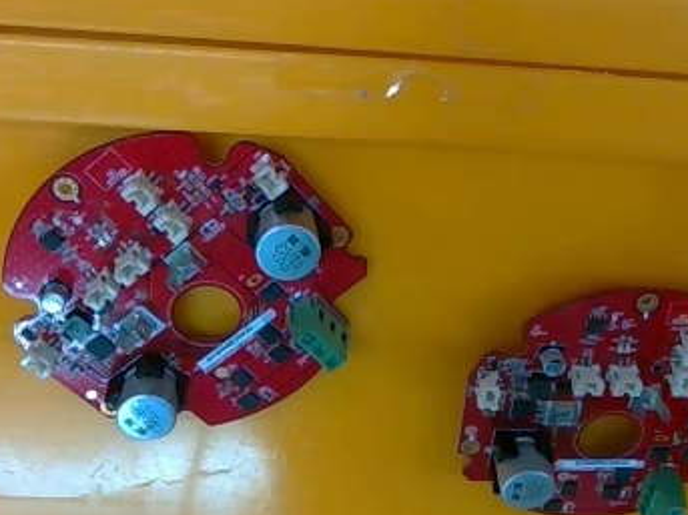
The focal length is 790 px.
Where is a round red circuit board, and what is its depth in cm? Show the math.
Position in the image: (159, 209)
Opposite edges: (7, 256), (337, 295)
Size in the image = sqrt((337 - 7)^2 + (295 - 256)^2) = 332 px
Real size ≈ 8.7 cm
Distance = focal length * real size / size in the image = 790 * 8.7 / 332 = 20.7 cm
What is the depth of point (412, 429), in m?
0.244
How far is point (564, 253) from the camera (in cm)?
22.3
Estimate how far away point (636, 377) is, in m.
0.223
